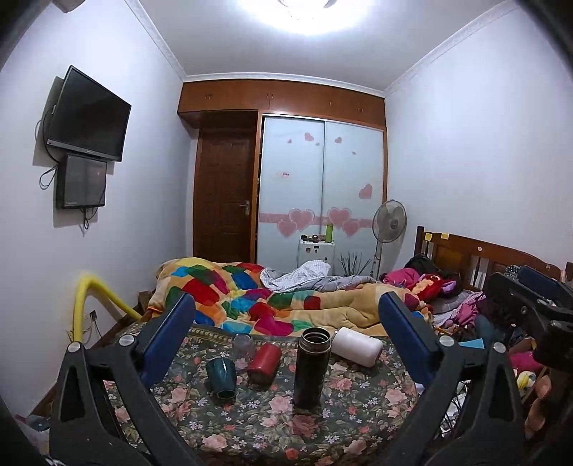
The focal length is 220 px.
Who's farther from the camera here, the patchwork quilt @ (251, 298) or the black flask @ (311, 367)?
patchwork quilt
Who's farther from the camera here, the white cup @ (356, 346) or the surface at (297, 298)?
surface at (297, 298)
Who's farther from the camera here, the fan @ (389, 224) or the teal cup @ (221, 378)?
fan
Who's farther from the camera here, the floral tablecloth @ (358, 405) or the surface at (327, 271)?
surface at (327, 271)
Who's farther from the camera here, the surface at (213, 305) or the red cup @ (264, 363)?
surface at (213, 305)
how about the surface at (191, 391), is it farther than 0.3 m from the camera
yep
